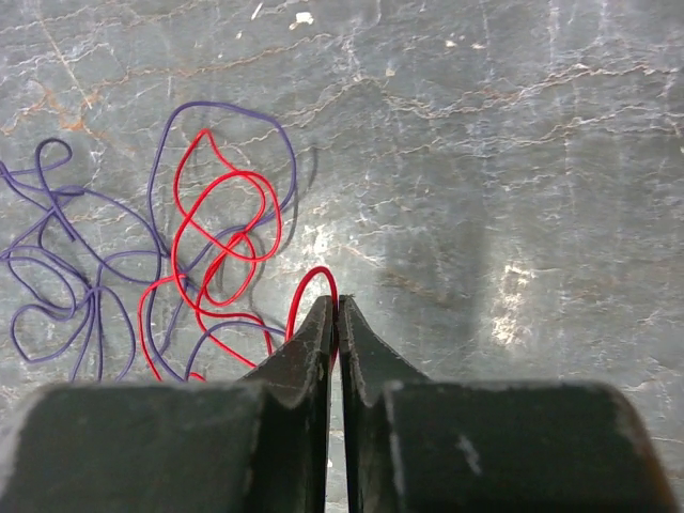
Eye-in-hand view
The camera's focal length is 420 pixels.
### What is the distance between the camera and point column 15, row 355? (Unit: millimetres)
249 mm

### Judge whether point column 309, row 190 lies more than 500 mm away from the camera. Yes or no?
no

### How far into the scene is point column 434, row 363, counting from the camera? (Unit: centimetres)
18.0 cm

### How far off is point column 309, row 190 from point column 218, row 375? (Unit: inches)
4.1 in

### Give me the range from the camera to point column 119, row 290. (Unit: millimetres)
222 mm

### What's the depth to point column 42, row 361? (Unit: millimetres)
244 mm

